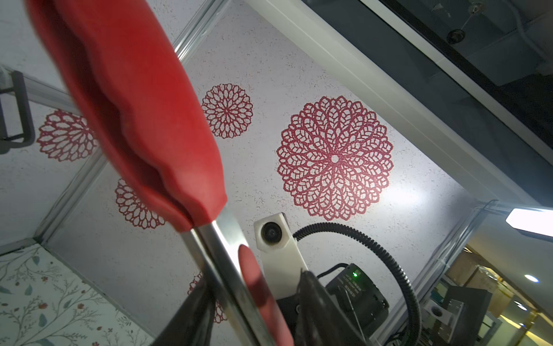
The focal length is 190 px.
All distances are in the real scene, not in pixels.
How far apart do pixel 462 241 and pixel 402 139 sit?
0.350 meters

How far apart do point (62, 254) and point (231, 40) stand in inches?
33.32

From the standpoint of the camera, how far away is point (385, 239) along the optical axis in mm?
630

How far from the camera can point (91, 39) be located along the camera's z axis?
46 mm

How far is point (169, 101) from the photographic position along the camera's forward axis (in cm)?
6.1

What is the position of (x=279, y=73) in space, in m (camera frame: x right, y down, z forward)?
(0.062, -0.298, 0.628)

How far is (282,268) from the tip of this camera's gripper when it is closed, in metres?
0.117

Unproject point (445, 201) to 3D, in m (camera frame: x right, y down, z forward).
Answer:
(0.607, 0.093, 0.630)

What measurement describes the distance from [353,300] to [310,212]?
414 millimetres

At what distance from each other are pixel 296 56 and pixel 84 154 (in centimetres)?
70.2

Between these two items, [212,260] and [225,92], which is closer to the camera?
[212,260]

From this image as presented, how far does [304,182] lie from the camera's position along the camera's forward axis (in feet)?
2.070

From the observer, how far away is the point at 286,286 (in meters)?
0.197

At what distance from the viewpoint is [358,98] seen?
629 millimetres

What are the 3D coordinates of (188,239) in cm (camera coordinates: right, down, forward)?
(-2.7, 2.4, 7.4)

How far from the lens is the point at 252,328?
85mm

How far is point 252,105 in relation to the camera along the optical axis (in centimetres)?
62.9

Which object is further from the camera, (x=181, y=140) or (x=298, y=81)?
(x=298, y=81)

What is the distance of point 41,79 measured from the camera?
0.361m

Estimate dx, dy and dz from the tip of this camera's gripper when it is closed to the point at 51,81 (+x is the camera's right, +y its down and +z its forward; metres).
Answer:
(-0.406, -0.217, 0.283)

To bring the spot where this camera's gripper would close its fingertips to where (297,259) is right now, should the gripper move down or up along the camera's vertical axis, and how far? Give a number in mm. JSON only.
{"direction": "down", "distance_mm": 34}

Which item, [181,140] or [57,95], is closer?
[181,140]

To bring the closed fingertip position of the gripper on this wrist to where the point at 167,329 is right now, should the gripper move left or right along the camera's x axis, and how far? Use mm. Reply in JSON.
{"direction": "left", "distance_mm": 27}

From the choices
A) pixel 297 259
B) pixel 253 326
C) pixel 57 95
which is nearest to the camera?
pixel 253 326

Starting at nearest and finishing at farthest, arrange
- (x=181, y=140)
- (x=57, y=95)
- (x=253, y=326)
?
1. (x=181, y=140)
2. (x=253, y=326)
3. (x=57, y=95)

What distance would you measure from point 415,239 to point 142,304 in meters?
0.912

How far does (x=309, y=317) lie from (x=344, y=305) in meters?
0.150
